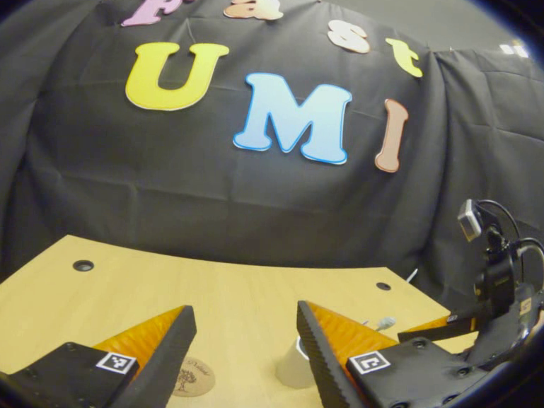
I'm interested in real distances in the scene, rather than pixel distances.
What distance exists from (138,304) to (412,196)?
3.713ft

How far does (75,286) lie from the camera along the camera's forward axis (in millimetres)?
302

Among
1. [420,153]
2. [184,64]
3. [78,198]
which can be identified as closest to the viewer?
[78,198]

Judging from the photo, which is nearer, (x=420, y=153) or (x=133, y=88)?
(x=133, y=88)

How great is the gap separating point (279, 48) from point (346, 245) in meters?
1.016

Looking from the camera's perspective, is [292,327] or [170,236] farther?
[170,236]

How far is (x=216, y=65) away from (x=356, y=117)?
0.636m

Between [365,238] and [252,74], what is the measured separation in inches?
35.31

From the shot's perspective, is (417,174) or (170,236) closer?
(170,236)

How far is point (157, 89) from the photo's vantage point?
0.674 m

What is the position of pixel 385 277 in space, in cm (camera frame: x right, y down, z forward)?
(42.9, 30.7, 71.8)

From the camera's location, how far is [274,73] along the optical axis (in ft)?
2.573

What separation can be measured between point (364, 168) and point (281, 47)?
72.2 centimetres

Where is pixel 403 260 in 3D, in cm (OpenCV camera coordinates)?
(66.2, 31.7, 95.0)

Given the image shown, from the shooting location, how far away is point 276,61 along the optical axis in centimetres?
78.3

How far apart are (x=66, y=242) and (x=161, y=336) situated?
64.7 centimetres

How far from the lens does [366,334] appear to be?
0.309ft

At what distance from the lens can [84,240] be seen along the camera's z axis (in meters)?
0.502

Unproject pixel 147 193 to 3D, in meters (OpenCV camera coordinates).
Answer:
(-0.424, -0.041, 0.683)

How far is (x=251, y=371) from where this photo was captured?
0.253m

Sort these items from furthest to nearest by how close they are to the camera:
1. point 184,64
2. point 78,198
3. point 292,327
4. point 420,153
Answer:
point 420,153
point 184,64
point 78,198
point 292,327

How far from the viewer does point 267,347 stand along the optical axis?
12.55 inches

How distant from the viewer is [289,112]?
2.594 feet
